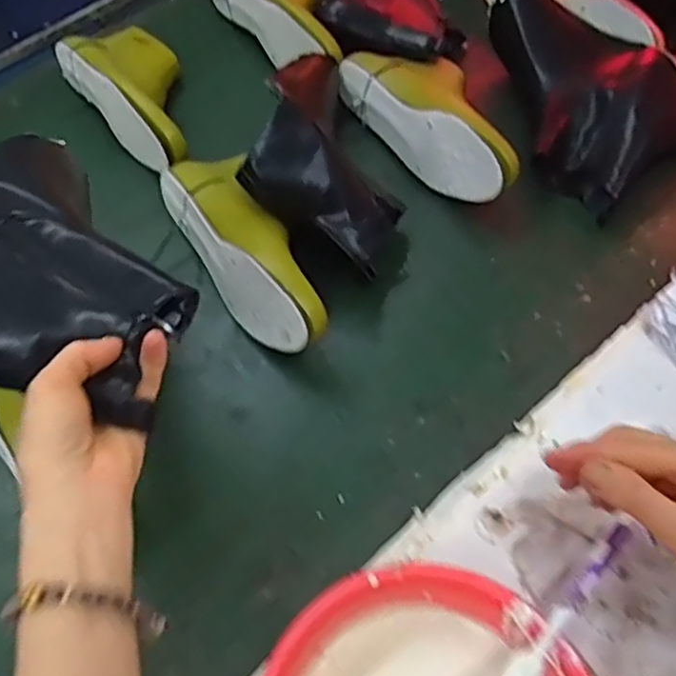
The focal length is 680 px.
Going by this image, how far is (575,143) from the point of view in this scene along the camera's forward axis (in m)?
0.699

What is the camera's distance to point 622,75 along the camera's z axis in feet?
2.299

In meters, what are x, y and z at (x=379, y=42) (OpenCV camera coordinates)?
(0.046, -0.329, 0.740)

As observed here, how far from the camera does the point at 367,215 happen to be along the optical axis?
61.7 centimetres

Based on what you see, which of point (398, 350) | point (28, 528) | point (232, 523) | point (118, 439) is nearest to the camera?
point (28, 528)

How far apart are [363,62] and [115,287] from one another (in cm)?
43.7

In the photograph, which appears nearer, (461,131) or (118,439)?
(118,439)

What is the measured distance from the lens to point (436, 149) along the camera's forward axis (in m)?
0.666

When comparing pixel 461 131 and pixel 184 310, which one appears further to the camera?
pixel 461 131

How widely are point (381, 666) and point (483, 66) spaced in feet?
2.171

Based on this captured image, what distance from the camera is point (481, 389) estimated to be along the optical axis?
582 mm

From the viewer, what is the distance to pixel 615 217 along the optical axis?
658 millimetres

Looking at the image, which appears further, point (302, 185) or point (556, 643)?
point (302, 185)

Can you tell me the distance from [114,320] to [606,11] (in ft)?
2.042

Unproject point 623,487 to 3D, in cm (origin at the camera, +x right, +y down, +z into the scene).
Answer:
(16.3, 8.5, 39.7)

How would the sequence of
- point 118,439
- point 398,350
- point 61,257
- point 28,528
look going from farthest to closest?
point 398,350 → point 61,257 → point 118,439 → point 28,528

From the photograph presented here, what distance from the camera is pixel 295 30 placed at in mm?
746

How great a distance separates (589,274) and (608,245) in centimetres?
3.9

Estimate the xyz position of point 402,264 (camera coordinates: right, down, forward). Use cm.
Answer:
(6.2, -7.2, 65.6)

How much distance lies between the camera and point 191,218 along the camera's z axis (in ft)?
2.103

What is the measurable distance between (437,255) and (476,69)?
0.960 feet

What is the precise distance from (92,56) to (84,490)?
564 millimetres

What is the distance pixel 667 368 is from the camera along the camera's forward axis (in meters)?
0.549
